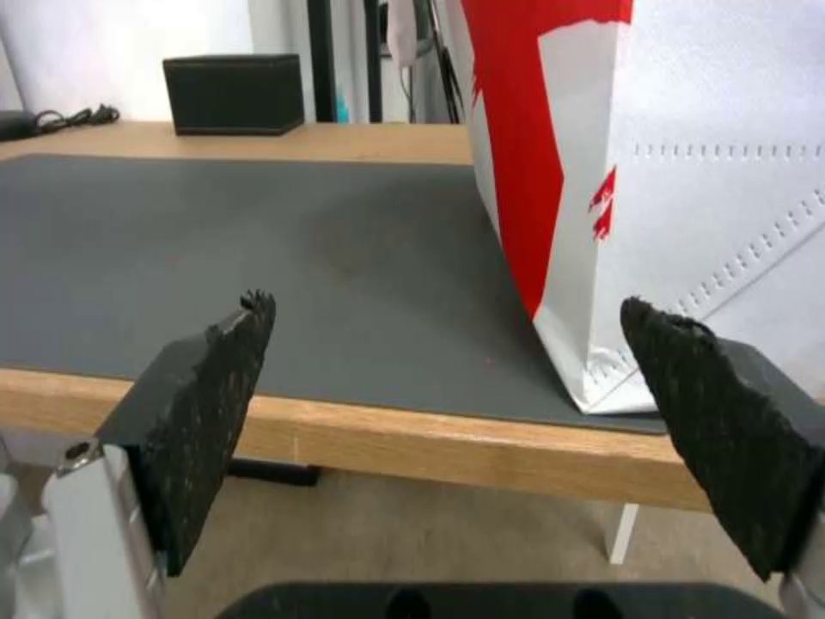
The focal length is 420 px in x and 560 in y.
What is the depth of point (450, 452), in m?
0.23
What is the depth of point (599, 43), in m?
0.17
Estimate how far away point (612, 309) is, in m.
0.21
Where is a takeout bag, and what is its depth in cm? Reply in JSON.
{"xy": [649, 136], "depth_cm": 17.8}
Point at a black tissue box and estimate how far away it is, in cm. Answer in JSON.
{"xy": [222, 95], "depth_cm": 71.7}
